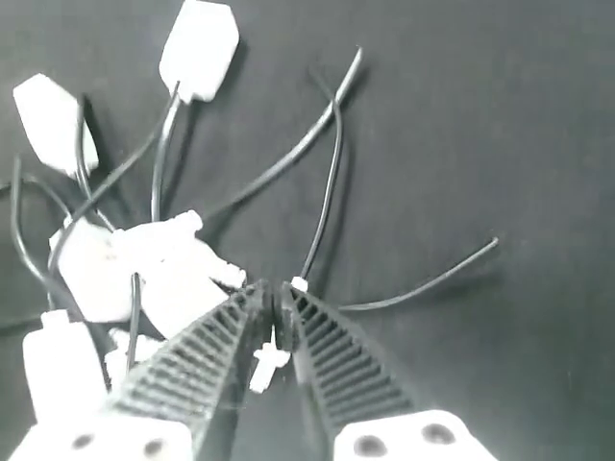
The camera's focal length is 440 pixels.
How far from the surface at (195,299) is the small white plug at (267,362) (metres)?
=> roughly 0.045 metres
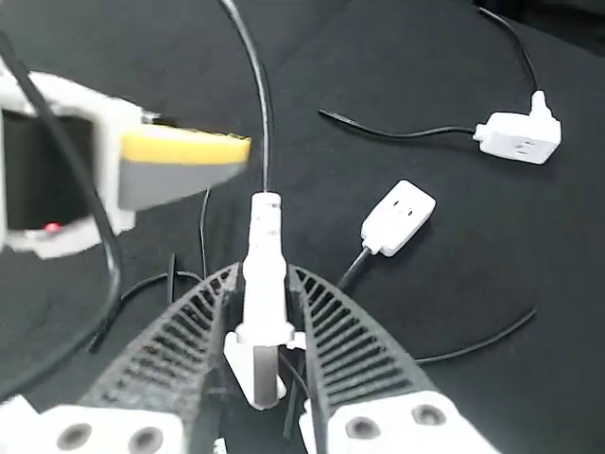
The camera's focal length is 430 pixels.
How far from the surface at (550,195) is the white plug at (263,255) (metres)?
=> roughly 0.271 metres
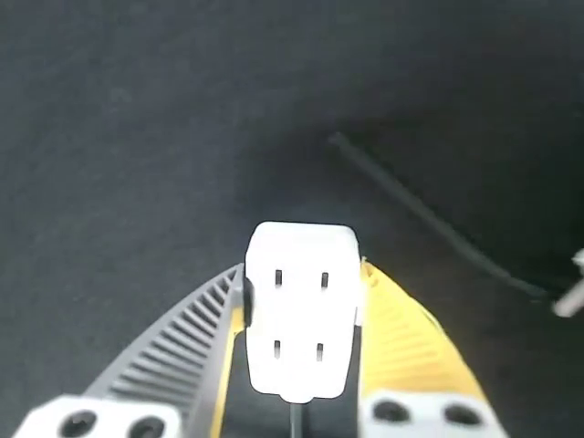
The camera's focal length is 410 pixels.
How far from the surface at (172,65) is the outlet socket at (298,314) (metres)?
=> roughly 0.076 metres
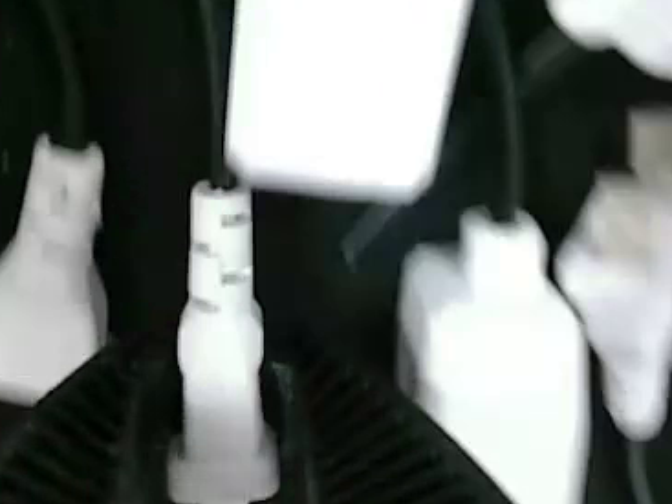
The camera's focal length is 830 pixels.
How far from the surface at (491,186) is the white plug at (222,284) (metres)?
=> roughly 0.042 metres
